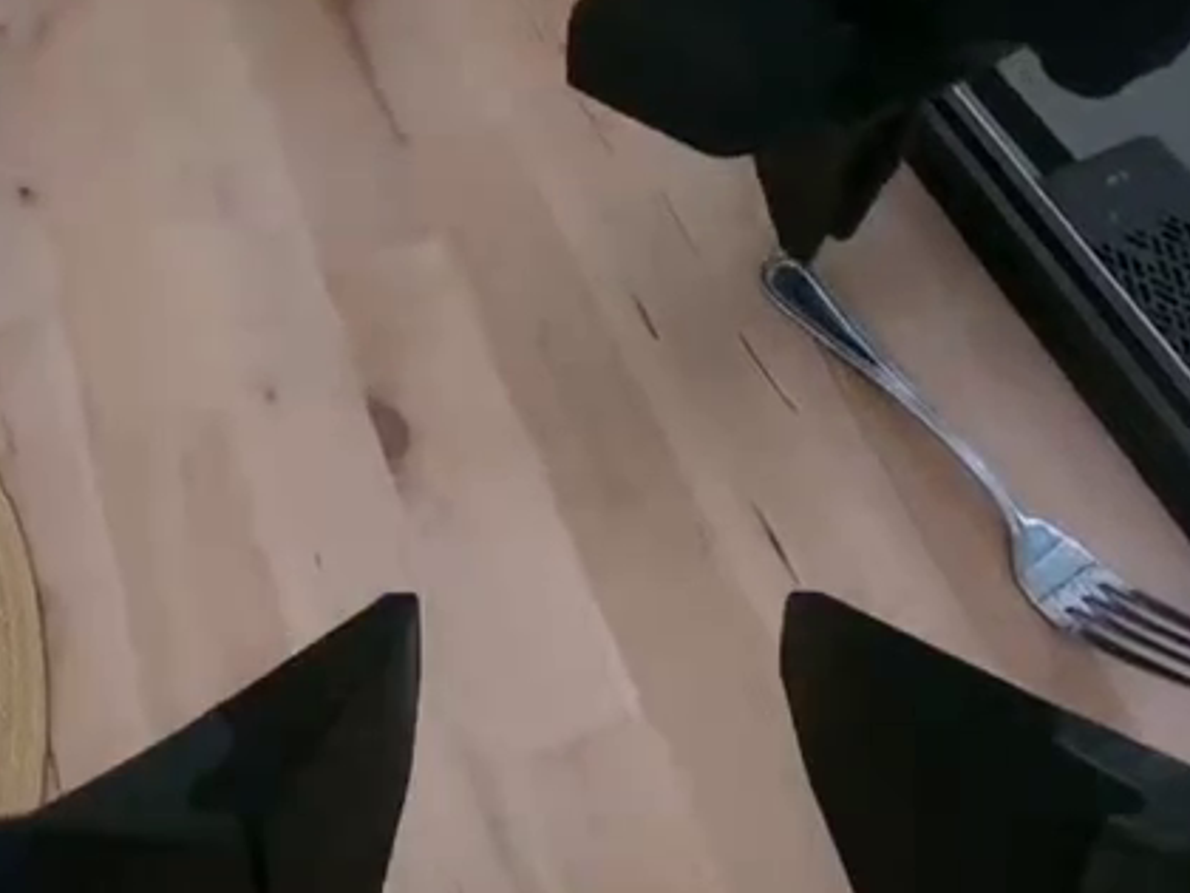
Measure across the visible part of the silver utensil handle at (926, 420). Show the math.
True span ~ 12.1 cm
Edges: (768, 262), (1024, 519)
Span in pixels = sqrt((1024 - 768)**2 + (519 - 262)**2) = 363 px
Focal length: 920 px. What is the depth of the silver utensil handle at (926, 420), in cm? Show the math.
Depth = focal length * true span / span in pixels = 920 * 12.1 / 363 = 30.7 cm
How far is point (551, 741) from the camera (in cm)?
25.5
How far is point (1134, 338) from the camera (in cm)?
30.5
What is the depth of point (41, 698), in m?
0.26
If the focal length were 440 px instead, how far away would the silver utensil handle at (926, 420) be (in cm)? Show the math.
Depth = focal length * true span / span in pixels = 440 * 12.1 / 363 = 14.7 cm
